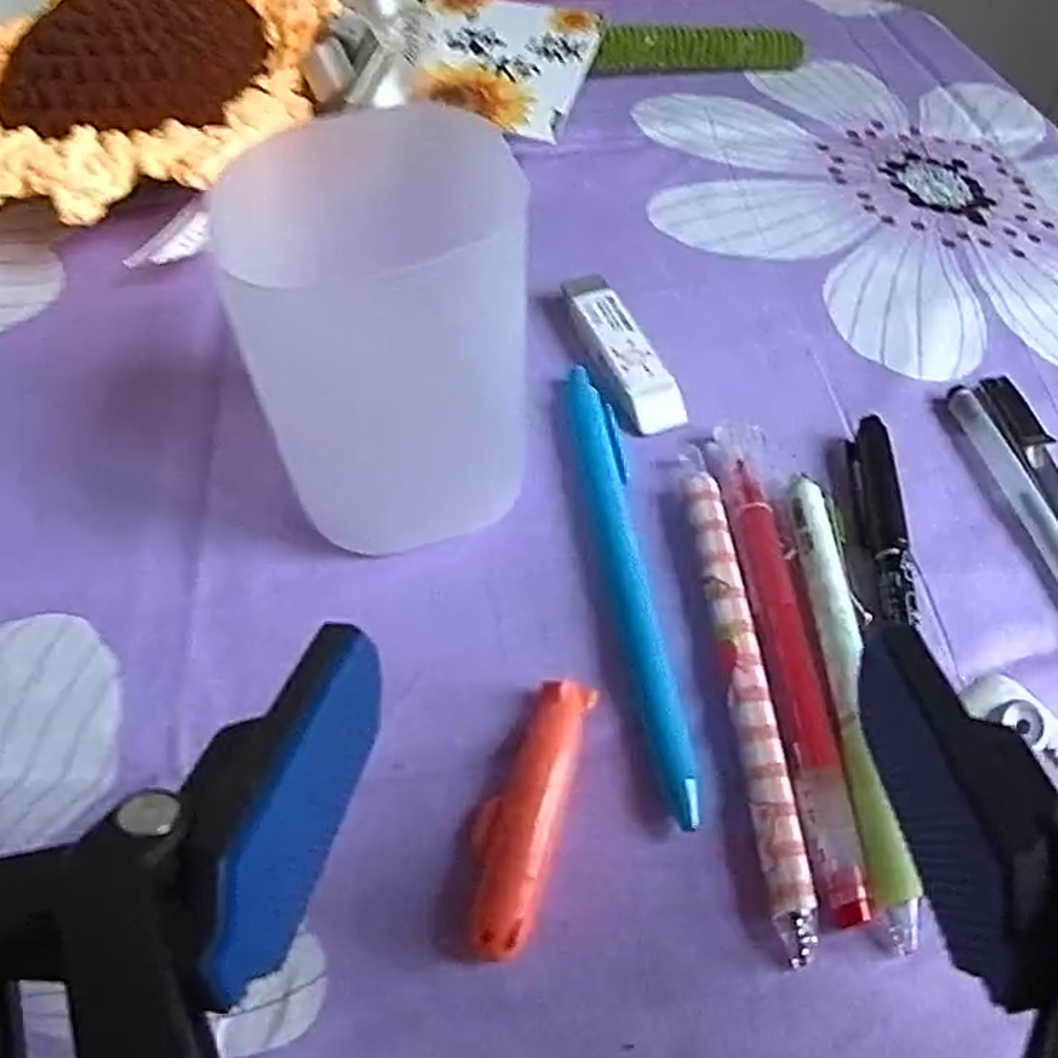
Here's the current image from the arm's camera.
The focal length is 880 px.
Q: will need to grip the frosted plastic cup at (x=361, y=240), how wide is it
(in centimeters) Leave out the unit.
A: 6.4
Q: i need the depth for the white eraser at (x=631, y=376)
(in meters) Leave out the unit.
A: 0.265
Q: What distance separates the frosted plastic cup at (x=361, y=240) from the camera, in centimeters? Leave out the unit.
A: 20.4
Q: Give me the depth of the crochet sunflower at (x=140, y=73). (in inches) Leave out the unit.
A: 11.5
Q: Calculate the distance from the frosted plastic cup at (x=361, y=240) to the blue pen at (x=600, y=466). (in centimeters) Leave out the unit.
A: 8.9
